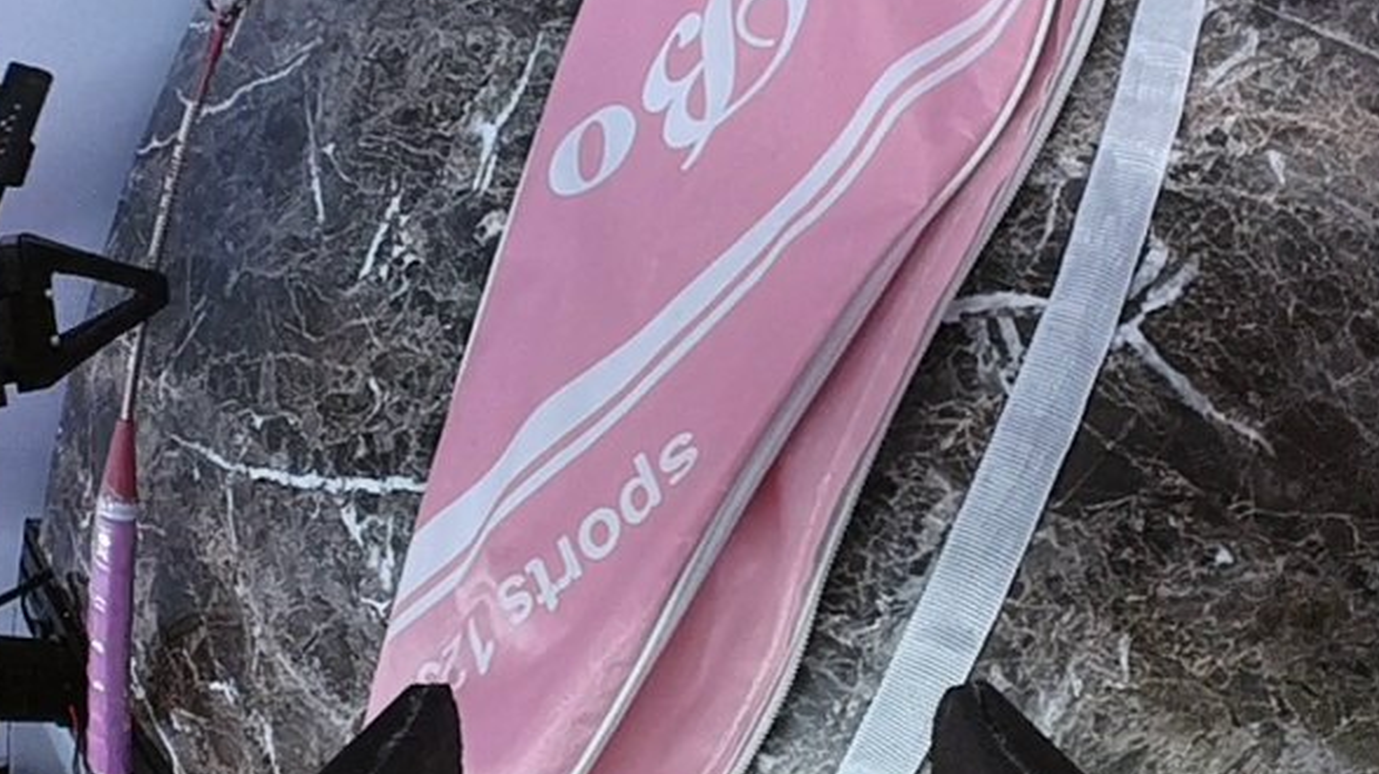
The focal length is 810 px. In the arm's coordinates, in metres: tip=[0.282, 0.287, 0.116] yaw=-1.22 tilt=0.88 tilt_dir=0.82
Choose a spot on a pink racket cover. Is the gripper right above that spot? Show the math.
Pink racket cover: at (791, 71)
Where the gripper would land: (904, 649)
Offset right in the image ≈ -0.017 m
Offset up in the image ≈ 0.158 m
Image right, in the arm's axes = (cos(yaw), sin(yaw)) = (cos(-1.22), sin(-1.22)) = (0.344, -0.939)
Image up, in the arm's axes = (-sin(yaw), cos(yaw)) = (0.939, 0.344)
Move = offset right · image right + offset up · image up = -0.017 · (0.344, -0.939) + 0.158 · (0.939, 0.344) = (0.143, 0.070) m
Goal = tip + move = (0.282, 0.287) + (0.143, 0.070) = (0.425, 0.357) m
Length of the move = √(0.143² + 0.070²) = 0.159 m
Lined up (within 0.02 m)? 0.159 ≥ 0.02, so no
